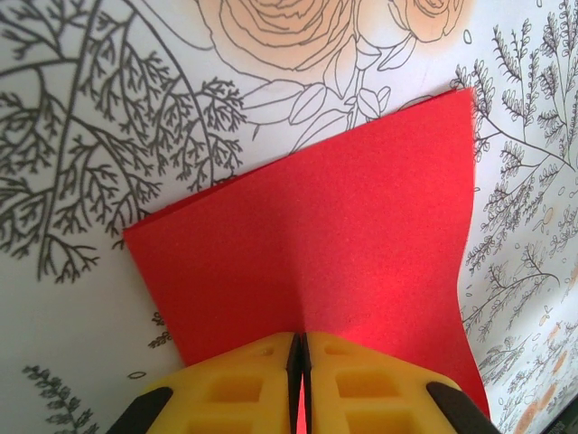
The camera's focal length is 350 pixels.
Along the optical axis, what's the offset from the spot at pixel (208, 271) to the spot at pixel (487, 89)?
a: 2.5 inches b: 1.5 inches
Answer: b
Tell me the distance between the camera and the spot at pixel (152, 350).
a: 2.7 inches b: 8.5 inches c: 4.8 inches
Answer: a
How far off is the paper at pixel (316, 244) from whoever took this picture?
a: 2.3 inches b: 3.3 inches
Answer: b
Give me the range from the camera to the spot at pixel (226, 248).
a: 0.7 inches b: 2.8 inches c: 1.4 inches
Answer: b
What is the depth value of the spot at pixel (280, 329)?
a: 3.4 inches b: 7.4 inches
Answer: a
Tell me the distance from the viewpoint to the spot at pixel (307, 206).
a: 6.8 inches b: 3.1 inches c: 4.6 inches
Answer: b
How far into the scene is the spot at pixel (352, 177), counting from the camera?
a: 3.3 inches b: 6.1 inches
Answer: a
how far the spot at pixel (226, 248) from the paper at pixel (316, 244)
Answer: 0.9 inches
